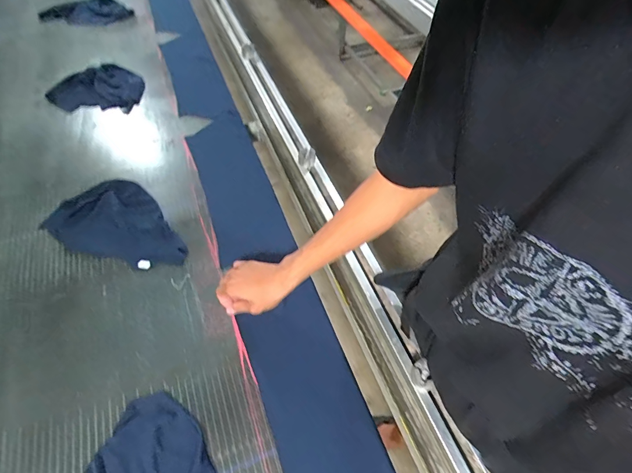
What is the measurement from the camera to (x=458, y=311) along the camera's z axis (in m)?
0.353

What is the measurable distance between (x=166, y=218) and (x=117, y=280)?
0.496 feet

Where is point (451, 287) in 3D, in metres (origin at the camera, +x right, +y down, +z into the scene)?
(0.152, 0.058, 0.402)

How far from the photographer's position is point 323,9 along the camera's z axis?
95.21 inches

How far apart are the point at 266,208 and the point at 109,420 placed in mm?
675

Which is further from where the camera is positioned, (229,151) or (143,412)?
(229,151)

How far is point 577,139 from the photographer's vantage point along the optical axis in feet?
0.734

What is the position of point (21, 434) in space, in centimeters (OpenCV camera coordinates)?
(-41.9, 28.1, 51.0)

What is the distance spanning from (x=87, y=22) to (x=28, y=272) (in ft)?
2.846

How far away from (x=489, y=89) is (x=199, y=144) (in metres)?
0.750

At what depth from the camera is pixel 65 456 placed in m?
0.496

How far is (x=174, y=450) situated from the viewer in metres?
0.501

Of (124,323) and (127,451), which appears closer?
(127,451)

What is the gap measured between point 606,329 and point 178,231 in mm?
669

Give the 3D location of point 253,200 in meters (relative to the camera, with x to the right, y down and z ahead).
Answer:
(-0.182, -0.106, 1.047)

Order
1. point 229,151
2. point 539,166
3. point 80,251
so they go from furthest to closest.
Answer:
1. point 229,151
2. point 80,251
3. point 539,166

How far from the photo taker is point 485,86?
0.281m

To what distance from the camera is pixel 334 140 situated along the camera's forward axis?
6.709 ft

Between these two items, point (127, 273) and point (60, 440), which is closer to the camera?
point (60, 440)

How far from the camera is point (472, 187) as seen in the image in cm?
34.7

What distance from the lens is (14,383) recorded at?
0.541m

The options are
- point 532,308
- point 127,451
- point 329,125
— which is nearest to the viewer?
point 532,308

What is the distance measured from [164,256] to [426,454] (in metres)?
0.548
